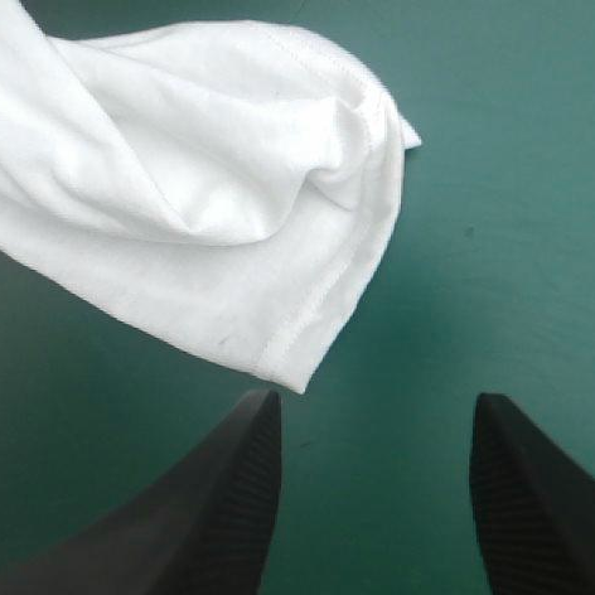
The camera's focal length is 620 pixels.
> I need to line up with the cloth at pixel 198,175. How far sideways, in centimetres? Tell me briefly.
Should be 6.6 centimetres to the left.
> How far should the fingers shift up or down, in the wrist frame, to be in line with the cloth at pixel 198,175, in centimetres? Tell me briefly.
Looks like 2.5 centimetres up.
